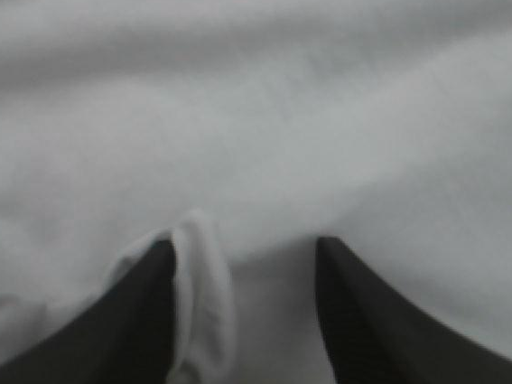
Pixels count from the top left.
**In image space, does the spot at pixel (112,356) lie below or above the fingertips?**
below

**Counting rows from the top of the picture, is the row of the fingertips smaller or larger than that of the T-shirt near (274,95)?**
larger

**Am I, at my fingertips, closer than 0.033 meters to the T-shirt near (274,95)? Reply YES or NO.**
NO

